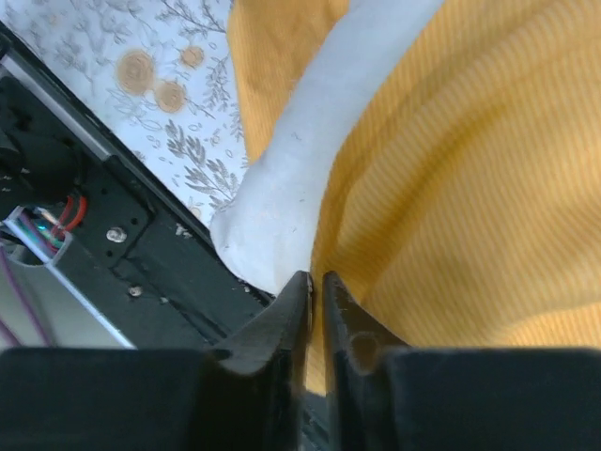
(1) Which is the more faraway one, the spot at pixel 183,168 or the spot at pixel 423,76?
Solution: The spot at pixel 183,168.
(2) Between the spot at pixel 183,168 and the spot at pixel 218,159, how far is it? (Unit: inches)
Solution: 1.3 inches.
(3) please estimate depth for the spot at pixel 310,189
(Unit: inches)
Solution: 7.4 inches.
